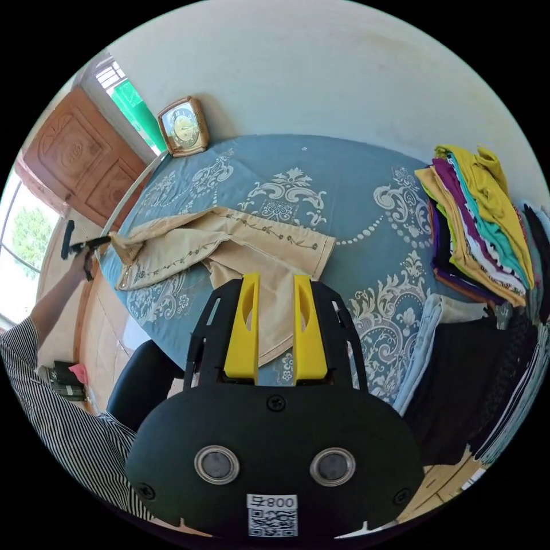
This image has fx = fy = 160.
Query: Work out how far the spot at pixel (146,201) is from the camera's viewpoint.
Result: roughly 76 cm
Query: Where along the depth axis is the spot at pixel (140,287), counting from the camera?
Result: roughly 53 cm
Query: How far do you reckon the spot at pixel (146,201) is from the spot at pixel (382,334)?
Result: roughly 133 cm
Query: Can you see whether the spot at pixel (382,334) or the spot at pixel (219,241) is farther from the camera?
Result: the spot at pixel (219,241)
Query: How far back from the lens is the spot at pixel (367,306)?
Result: roughly 34 cm
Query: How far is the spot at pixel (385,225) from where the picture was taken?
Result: roughly 39 cm
